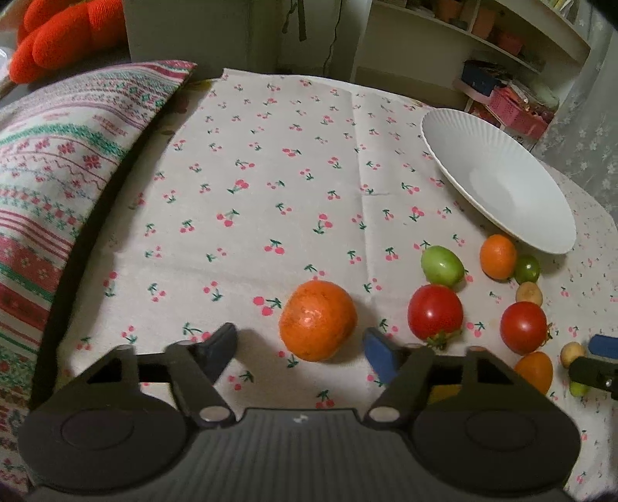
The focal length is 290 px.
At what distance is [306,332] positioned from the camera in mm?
136

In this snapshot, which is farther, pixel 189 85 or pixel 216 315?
pixel 189 85

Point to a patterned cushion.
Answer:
[50, 165]

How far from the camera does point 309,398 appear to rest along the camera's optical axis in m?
0.147

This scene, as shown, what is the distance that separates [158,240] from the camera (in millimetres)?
190

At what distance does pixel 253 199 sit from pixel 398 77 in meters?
1.270

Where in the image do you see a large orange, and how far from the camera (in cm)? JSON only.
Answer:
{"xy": [317, 319], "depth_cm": 13.5}

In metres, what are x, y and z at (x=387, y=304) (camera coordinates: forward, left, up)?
(0.183, -0.058, -0.027)

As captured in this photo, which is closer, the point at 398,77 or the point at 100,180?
the point at 100,180

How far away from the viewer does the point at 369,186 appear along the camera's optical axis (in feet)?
0.791

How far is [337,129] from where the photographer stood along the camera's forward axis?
287 mm

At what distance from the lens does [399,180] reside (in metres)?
0.248

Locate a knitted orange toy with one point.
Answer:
(65, 34)

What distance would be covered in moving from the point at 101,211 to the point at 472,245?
314mm

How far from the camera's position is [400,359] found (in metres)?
0.100

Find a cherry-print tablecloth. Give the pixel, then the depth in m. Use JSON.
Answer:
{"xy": [270, 162], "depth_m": 0.245}

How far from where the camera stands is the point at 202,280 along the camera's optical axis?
0.178 m

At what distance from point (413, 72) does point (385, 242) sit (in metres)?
1.296

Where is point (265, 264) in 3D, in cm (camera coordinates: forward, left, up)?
(19.0, 2.3, 0.0)

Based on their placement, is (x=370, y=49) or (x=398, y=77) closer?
(x=370, y=49)

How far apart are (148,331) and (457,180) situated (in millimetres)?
285
